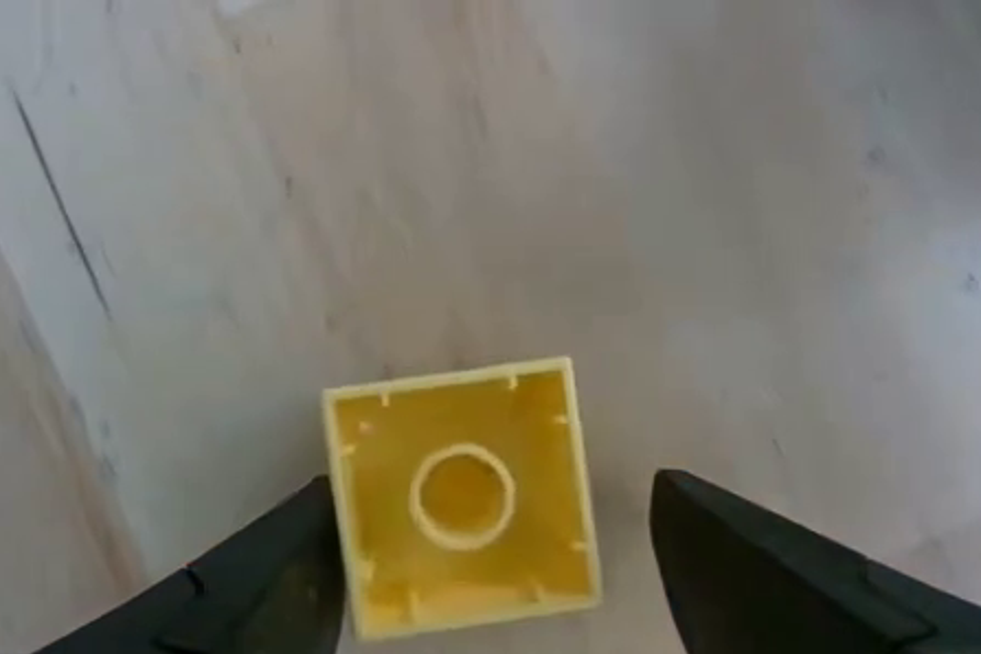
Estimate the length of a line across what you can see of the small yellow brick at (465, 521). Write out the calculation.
Physical size ≈ 3.3 cm
Edge pixels: (444, 373), (480, 623)
Apparent size = √((480 − 444)² + (623 − 373)²) = 253 px
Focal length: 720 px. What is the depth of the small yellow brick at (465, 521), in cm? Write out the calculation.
Distance = focal length × physical size / apparent size = 720 × 3.3 / 253 = 9.4 cm
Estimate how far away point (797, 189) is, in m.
0.12
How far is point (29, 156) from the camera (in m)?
0.11
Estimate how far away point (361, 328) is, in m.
0.11
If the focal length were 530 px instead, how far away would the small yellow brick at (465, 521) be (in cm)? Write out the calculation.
Distance = focal length × physical size / apparent size = 530 × 3.3 / 253 = 6.9 cm
